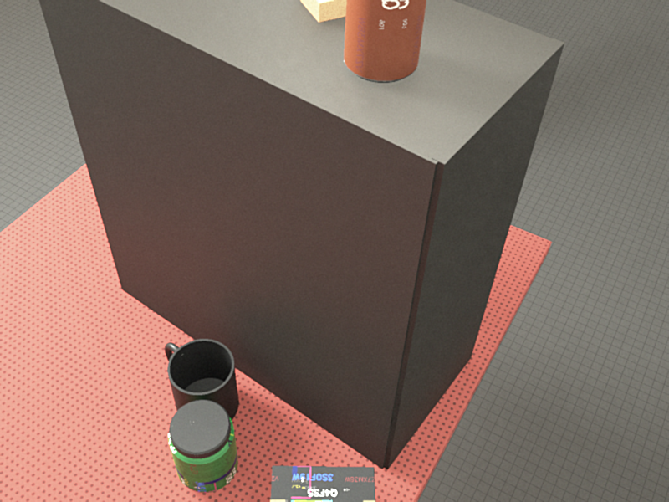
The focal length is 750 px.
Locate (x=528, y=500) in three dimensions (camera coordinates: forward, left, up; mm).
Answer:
(1830, -474, -611)

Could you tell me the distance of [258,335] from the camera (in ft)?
3.127

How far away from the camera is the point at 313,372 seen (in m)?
0.923

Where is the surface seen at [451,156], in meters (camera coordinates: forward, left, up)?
(0.584, -0.091, 0.074)

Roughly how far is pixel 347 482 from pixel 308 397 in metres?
0.140

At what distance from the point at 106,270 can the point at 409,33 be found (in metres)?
0.734

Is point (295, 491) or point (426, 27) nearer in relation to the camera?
point (426, 27)

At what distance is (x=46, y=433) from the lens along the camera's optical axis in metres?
0.987

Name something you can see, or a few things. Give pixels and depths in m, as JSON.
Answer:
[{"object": "mug", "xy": [202, 374], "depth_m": 1.038}, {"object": "jar", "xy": [203, 446], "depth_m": 0.869}]

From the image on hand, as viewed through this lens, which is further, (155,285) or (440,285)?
(155,285)

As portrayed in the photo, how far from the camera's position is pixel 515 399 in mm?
2020

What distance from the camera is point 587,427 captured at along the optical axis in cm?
196.9

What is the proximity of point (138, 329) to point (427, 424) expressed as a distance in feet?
1.452

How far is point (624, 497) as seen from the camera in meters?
1.843

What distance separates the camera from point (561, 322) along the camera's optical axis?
219.9cm

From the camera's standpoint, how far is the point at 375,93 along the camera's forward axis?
0.637 m

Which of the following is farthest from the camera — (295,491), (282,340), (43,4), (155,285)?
(155,285)

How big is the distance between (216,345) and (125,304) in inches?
8.89
